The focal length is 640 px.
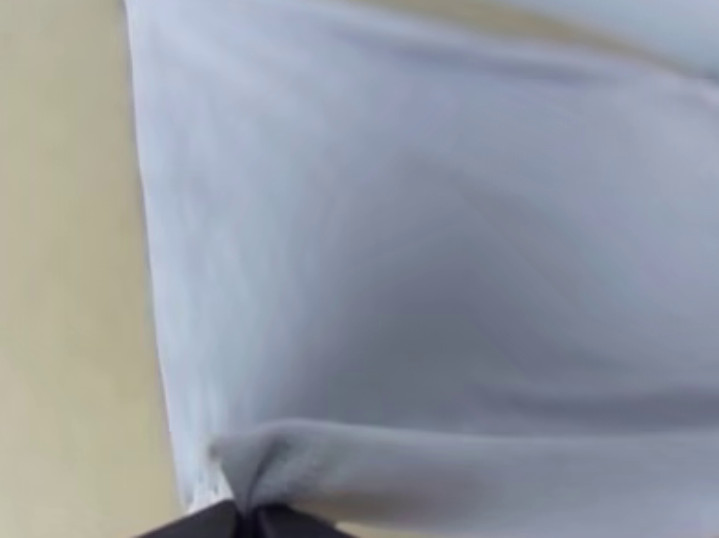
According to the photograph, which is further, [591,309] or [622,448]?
[591,309]

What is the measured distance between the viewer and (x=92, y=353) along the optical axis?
0.860 ft

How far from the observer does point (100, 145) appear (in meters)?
0.312

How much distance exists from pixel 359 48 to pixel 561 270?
184 mm

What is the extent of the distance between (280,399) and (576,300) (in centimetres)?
18.7

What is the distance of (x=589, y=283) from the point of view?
0.365 metres

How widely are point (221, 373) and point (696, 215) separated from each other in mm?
387

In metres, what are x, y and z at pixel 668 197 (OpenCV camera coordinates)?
(0.239, -0.060, 0.446)

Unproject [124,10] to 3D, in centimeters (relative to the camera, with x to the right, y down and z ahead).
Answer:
(-14.1, -17.0, 36.2)

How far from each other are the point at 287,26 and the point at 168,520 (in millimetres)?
304

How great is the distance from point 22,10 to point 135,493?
0.305m

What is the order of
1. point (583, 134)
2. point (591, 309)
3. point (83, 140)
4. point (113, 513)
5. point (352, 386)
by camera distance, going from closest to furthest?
point (113, 513) < point (352, 386) < point (83, 140) < point (591, 309) < point (583, 134)

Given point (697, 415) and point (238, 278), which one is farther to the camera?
point (697, 415)

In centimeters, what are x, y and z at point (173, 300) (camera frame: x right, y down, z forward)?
(-8.4, 1.4, 28.1)

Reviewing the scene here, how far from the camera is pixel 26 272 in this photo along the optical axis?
0.268 m

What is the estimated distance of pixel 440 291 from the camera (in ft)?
1.048

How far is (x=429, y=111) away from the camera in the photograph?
38.2cm

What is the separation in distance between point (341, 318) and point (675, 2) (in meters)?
0.511

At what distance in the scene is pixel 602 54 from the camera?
52.0 centimetres

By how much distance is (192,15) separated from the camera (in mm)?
376

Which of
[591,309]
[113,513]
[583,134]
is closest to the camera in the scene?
[113,513]

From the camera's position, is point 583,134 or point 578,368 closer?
point 578,368

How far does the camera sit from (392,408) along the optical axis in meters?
0.278
